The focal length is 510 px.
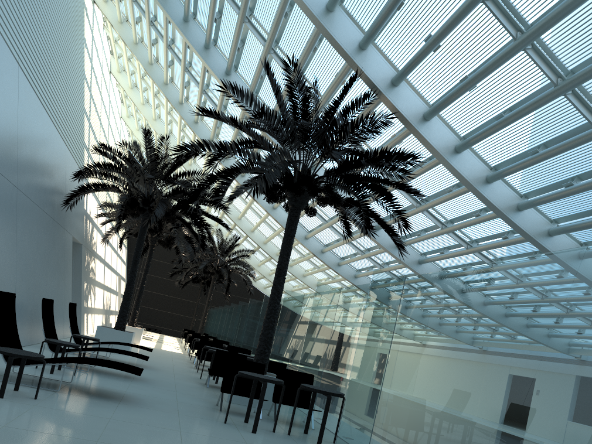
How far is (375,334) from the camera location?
7144 mm

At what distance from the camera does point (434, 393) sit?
5684 mm

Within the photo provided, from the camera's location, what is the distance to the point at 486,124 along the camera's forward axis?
10.7 metres

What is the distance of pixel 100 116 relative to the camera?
24227 millimetres

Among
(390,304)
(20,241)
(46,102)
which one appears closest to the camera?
(390,304)

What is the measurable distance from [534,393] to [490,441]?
69 cm

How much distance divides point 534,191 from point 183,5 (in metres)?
11.8

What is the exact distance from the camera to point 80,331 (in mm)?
18029

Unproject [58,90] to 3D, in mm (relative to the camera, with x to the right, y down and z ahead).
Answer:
(-6617, -3590, 15224)

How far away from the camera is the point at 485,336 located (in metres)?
5.12

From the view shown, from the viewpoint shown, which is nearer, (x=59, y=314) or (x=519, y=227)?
(x=519, y=227)

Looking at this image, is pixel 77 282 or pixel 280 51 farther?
pixel 77 282

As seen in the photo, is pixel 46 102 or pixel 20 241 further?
pixel 46 102

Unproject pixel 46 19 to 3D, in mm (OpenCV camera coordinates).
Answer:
(-6213, -4944, 13891)

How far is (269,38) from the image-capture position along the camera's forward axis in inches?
531

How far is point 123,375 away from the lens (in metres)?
9.75

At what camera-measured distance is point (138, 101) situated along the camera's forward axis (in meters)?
28.3

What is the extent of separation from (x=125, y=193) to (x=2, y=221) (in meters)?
6.46

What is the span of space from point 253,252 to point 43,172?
54.3ft

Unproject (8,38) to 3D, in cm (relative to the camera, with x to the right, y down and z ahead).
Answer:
(-553, -345, 1069)

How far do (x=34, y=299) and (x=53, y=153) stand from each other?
440cm

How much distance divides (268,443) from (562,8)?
23.1 ft

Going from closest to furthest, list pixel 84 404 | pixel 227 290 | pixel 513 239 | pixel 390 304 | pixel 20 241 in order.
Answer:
pixel 84 404, pixel 390 304, pixel 20 241, pixel 513 239, pixel 227 290
